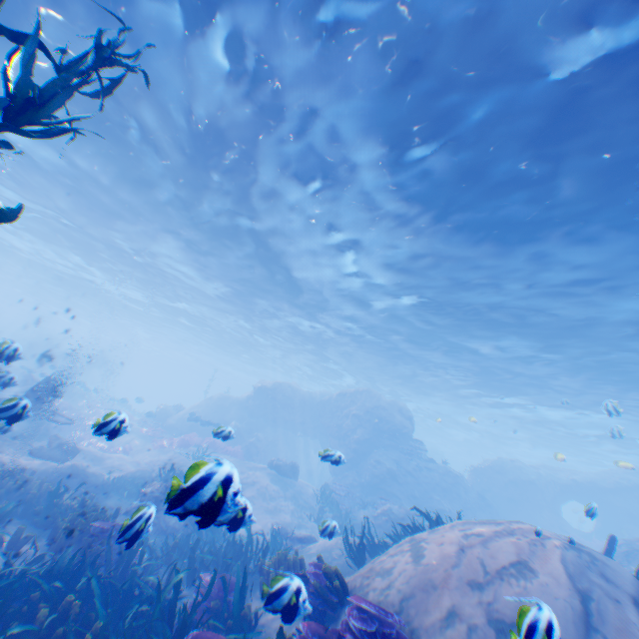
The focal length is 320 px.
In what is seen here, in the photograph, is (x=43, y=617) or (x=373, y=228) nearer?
(x=43, y=617)

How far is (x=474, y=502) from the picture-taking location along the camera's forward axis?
76.7 feet

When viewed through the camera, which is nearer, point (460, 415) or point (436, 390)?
point (436, 390)

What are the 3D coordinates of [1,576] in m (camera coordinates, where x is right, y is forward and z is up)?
(-5.28, 5.31, -4.27)

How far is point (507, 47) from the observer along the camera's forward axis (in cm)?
688

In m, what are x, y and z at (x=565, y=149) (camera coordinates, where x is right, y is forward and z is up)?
(6.44, 8.36, 4.45)

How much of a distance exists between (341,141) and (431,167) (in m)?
2.92

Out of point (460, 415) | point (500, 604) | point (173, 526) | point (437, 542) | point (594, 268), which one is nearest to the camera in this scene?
point (500, 604)

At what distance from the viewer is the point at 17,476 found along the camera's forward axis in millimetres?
10195

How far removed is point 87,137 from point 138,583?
1577 centimetres

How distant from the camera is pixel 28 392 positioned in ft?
48.0

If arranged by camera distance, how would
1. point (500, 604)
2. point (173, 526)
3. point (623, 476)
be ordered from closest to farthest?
point (500, 604) < point (173, 526) < point (623, 476)

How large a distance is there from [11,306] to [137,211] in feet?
236

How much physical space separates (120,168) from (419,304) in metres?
16.1

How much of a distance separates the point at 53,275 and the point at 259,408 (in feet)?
89.3

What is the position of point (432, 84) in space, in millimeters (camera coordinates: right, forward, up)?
(2806, 7910, 5821)

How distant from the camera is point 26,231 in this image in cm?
2498

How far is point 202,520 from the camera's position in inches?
112

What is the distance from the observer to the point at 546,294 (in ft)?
45.2

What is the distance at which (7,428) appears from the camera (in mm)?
8539

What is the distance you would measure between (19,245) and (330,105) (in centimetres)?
3344

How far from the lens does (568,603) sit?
457 centimetres

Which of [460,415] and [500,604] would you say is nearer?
[500,604]
